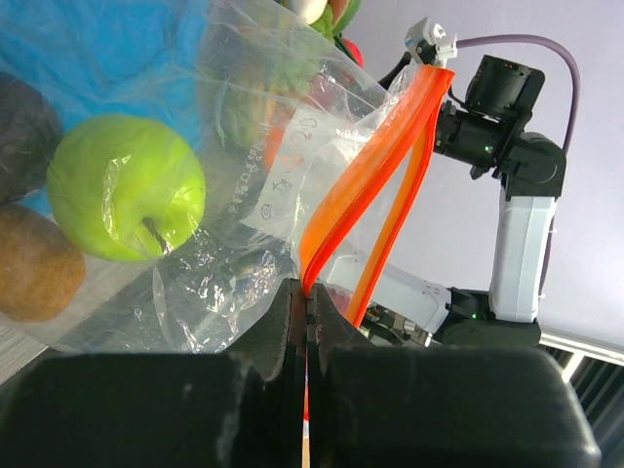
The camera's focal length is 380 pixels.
From the lens, pixel 38,73 is about 0.232 metres away.
Pixel 543,357 sits 0.035 metres from the camera.
Seen from the camera, pixel 601,325 lies at a depth of 0.860 metres.
Judging by eye, pixel 310,323 is 0.097 metres from the camera.
The distance between the lens and pixel 436,185 is 0.801 metres.
Seen from the camera, pixel 563,448 lies at a depth of 0.029 metres.
From the lens, pixel 177,418 is about 0.030 metres away.
